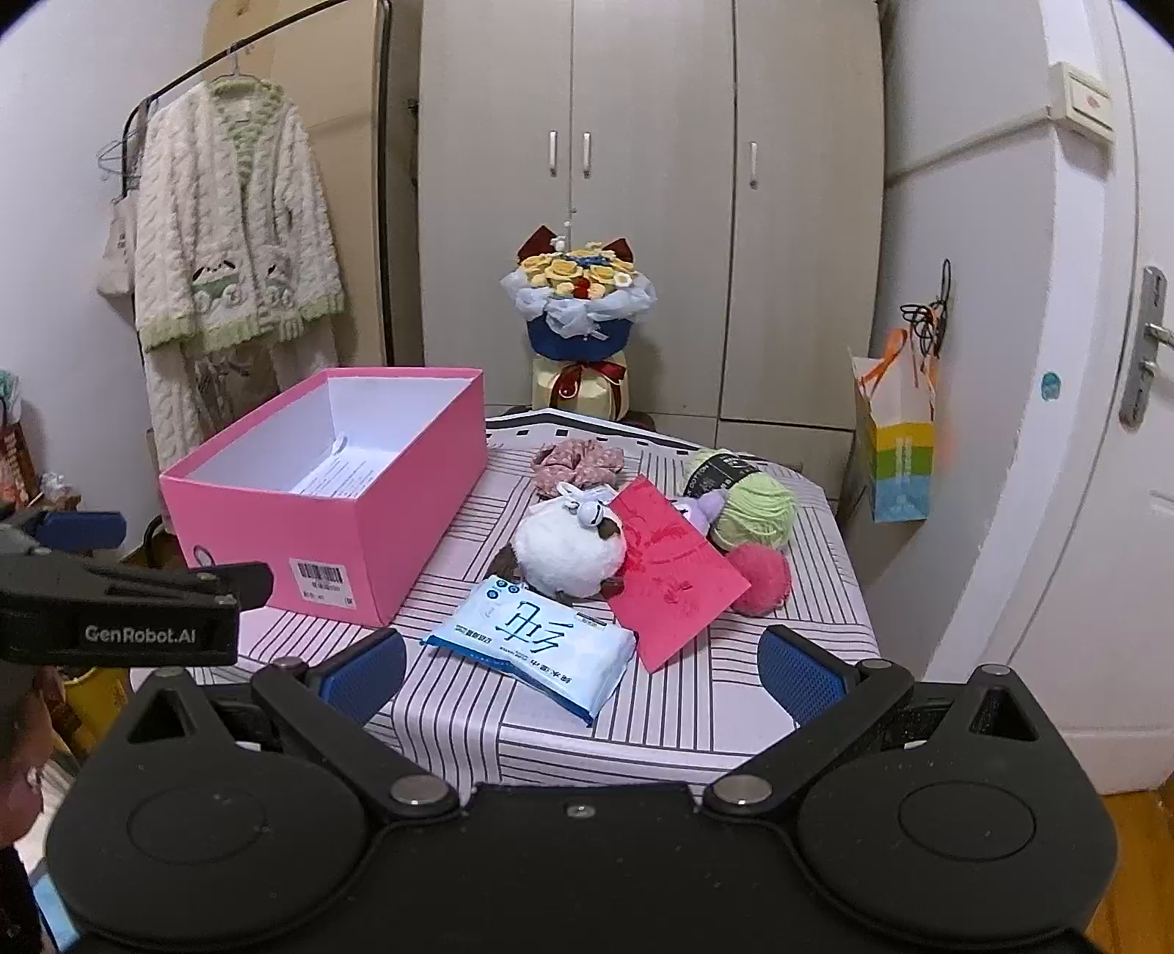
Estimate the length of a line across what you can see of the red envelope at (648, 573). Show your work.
Physical size ≈ 8.8 cm
Opposite edges: (611, 608), (695, 530)
Size in the image = √((695 - 611)² + (608 - 530)²) = 115 px
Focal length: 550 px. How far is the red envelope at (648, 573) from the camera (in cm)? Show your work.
Distance from the camera = focal length · physical size / size in the image = 550 · 8.8 / 115 = 42.1 cm
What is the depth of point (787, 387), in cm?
120.6
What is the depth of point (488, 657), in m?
0.34
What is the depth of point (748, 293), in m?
1.11
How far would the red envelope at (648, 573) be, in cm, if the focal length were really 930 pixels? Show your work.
Distance from the camera = focal length · physical size / size in the image = 930 · 8.8 / 115 = 71.2 cm
